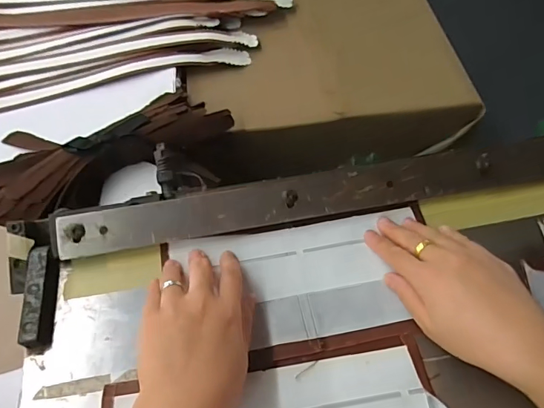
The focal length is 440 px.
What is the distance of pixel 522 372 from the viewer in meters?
0.264

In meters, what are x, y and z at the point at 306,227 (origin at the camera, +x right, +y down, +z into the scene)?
(0.031, 0.021, 0.395)

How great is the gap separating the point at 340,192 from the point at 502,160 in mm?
156

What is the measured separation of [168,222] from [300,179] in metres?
0.119

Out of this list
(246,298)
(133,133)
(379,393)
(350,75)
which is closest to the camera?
(379,393)

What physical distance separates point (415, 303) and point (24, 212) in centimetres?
46.3

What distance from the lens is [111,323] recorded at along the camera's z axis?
348mm

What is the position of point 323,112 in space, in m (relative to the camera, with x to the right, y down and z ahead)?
(0.077, -0.137, 0.661)

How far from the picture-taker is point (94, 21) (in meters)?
0.770

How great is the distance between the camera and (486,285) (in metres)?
0.292

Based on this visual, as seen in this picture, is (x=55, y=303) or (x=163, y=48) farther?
(x=163, y=48)

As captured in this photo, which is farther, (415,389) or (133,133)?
(133,133)

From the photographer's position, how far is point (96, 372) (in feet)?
1.082

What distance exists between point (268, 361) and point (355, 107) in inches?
17.15

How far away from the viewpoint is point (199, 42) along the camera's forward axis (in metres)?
0.721

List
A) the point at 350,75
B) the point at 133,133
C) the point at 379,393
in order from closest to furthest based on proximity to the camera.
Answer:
the point at 379,393 < the point at 133,133 < the point at 350,75

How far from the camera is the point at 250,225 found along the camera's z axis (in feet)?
1.260

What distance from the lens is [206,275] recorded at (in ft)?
1.057

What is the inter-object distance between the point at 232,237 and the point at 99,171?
0.246m

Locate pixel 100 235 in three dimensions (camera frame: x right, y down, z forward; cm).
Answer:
(-14.3, 2.6, 37.0)

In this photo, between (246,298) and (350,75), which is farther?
(350,75)

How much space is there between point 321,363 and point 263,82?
19.05 inches

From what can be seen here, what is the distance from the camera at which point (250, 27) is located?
2.528 feet
